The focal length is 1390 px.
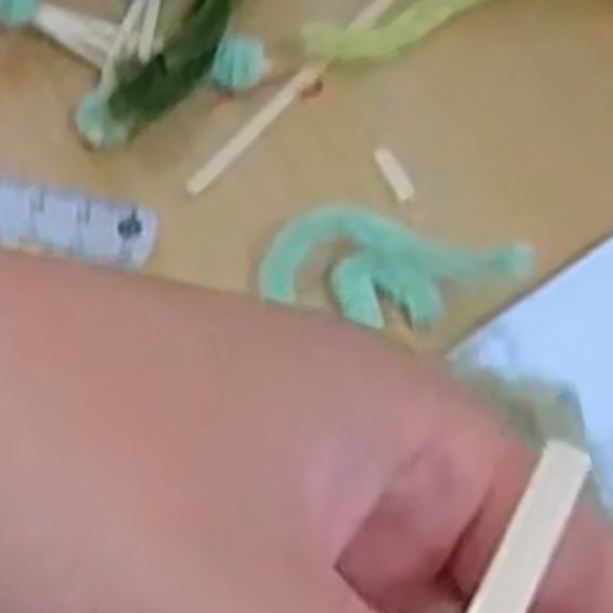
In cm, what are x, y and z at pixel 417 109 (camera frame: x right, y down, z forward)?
(2.4, -4.2, 30.5)

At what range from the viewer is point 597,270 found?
0.28 metres

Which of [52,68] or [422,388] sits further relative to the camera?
[52,68]

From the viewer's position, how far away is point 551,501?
6.74 inches

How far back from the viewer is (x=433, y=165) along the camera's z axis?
30.0cm

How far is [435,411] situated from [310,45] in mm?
143

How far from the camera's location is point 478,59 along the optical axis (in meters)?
0.31

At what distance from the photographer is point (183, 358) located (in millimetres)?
168

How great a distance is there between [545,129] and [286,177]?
0.186ft

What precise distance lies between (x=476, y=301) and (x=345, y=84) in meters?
0.06

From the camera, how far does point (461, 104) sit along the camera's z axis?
0.31 m

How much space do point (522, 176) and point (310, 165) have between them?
0.147 feet

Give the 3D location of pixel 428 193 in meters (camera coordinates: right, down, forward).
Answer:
(0.025, -0.024, 0.296)

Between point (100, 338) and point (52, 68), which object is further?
point (52, 68)

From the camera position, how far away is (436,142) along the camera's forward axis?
301 mm

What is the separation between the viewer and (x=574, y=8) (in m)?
0.32

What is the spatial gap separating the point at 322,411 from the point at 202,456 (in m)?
0.02

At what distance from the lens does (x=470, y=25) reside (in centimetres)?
31.4

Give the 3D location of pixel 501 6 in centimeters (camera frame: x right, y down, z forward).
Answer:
(4.3, -6.6, 31.5)

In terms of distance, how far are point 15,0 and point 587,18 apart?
4.92 inches
